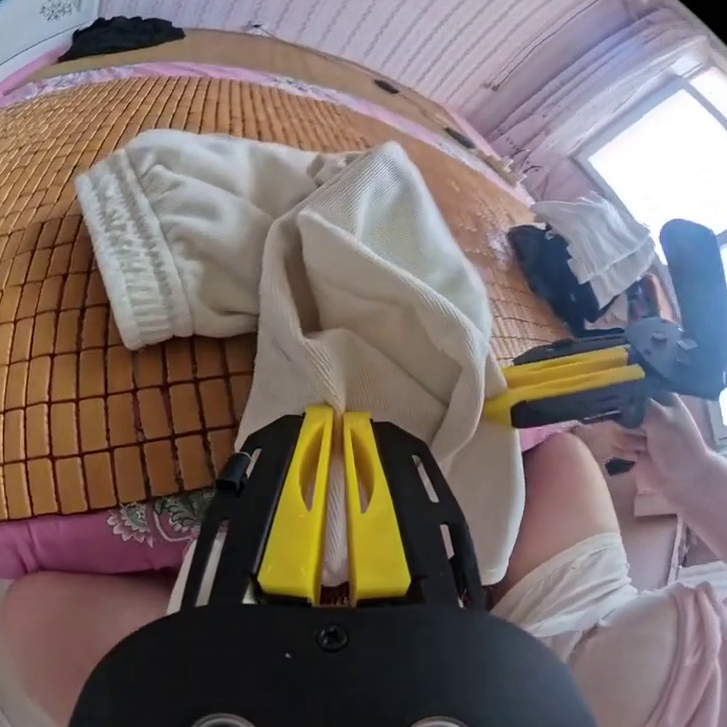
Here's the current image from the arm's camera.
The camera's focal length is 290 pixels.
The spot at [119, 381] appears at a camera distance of 16.5 centimeters.
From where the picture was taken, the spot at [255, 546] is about 5.9 centimeters away.
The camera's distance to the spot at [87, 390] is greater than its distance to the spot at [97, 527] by 2.4 centimeters.
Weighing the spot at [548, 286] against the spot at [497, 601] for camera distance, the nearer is the spot at [497, 601].
